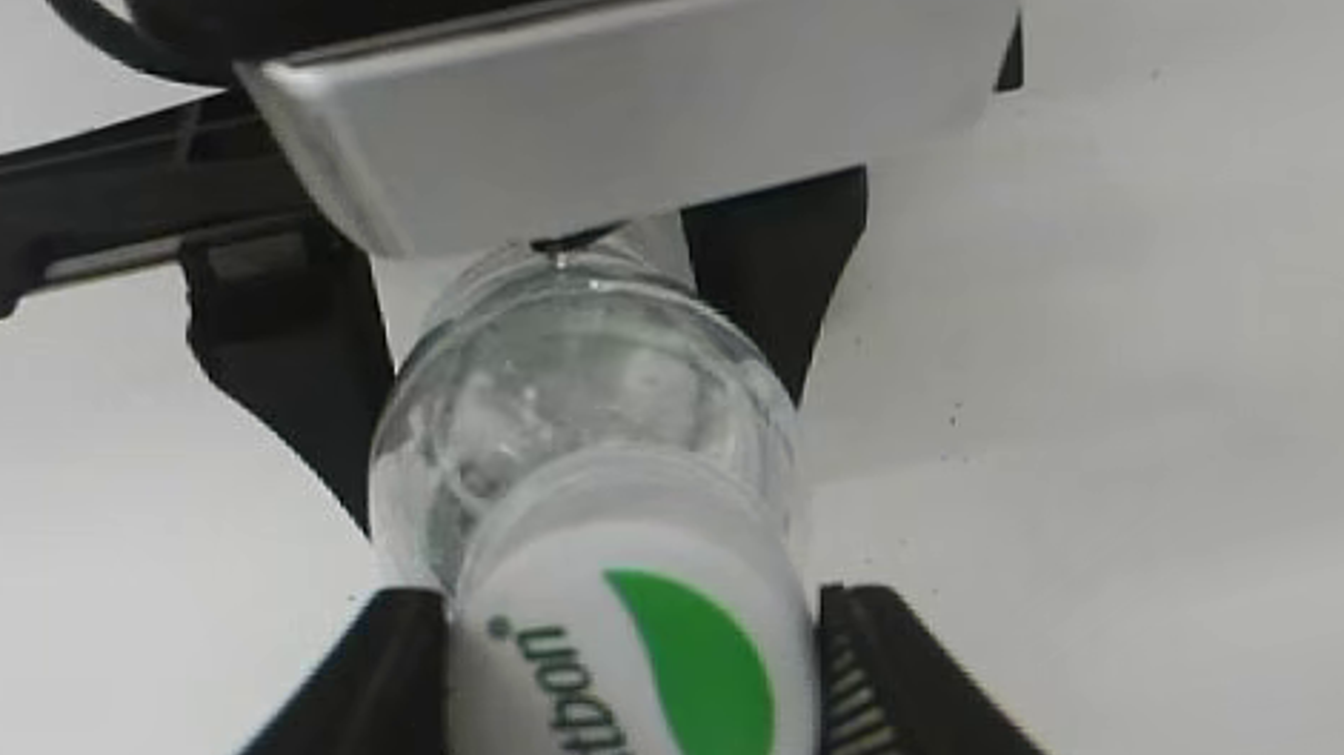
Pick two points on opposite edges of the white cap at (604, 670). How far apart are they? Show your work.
Actual size: about 2.9 cm
Edges: (450, 670), (816, 670)
Size in pixels = 816 - 450 = 366 px
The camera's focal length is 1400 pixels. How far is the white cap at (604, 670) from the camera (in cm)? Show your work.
Depth = focal length * actual size / size in pixels = 1400 * 2.9 / 366 = 11.1 cm
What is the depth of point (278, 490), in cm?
28.8
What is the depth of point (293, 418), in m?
0.204
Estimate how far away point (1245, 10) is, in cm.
28.4
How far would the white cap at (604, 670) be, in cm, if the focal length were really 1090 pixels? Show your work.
Depth = focal length * actual size / size in pixels = 1090 * 2.9 / 366 = 8.6 cm
